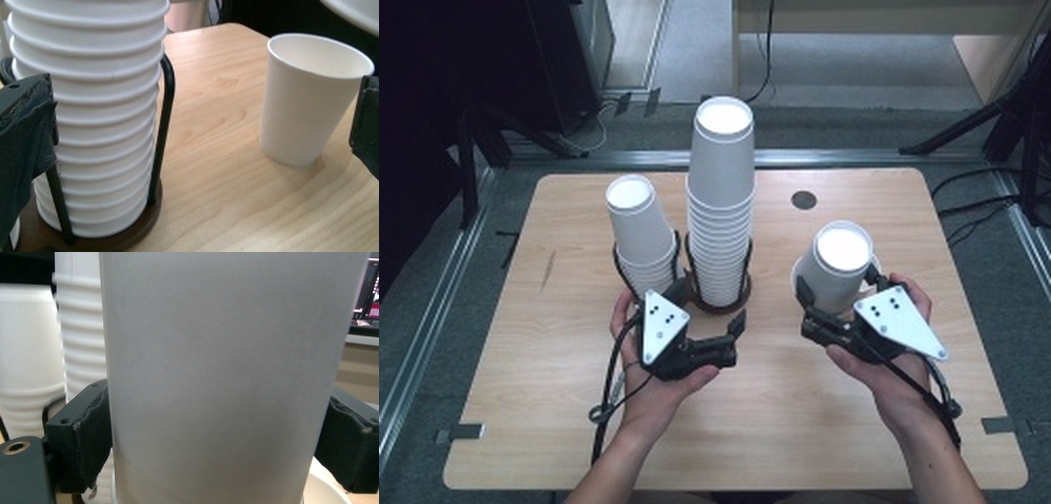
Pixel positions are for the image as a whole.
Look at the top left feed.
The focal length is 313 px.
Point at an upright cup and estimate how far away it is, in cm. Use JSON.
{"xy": [310, 97], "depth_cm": 25.5}
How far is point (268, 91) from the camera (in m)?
0.292
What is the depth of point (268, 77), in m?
0.288
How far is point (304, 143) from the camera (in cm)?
28.7
